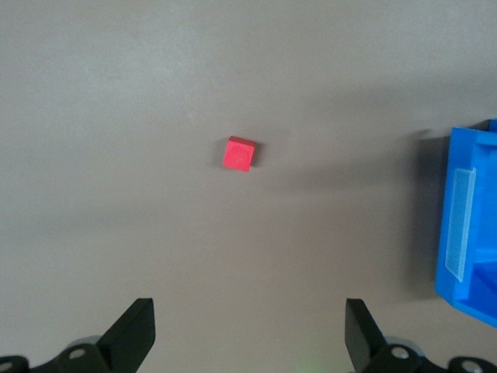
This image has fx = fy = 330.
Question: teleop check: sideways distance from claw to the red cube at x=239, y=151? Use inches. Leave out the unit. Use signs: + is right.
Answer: -1.2

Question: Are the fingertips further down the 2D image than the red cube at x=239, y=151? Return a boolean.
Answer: True

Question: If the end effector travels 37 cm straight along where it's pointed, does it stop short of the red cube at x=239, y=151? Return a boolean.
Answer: False

